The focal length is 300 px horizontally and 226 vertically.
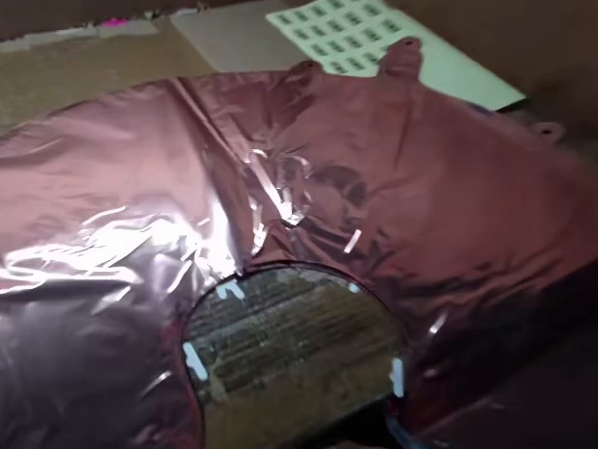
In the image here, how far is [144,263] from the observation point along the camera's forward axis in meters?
0.219

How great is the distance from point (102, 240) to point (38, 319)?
0.284 ft

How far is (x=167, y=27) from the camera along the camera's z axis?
13.88 inches

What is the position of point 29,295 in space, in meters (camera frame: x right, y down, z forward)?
(-0.198, 0.071, 0.185)

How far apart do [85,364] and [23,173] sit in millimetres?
215

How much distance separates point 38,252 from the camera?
0.200 m

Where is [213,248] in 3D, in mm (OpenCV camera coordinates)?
(-70, 26, 240)

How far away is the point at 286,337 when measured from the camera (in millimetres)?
233

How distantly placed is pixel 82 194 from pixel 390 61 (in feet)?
1.333

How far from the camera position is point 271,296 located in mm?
242

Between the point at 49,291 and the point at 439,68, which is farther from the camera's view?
the point at 439,68

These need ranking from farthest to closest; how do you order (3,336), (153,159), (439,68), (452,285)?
(439,68), (452,285), (153,159), (3,336)

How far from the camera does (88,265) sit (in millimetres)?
207

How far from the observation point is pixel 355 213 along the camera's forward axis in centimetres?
29.4

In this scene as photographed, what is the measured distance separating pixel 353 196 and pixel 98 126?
0.260 metres

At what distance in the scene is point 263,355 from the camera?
0.725 ft

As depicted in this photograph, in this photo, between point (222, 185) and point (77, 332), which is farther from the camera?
point (222, 185)

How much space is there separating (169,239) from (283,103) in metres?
0.234

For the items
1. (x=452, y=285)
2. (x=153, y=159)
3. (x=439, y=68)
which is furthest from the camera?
(x=439, y=68)

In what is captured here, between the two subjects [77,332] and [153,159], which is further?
[153,159]

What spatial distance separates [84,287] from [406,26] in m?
0.534

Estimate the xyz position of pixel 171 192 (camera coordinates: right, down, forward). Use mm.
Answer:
(-111, -37, 248)

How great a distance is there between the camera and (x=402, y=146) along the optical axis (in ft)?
1.129
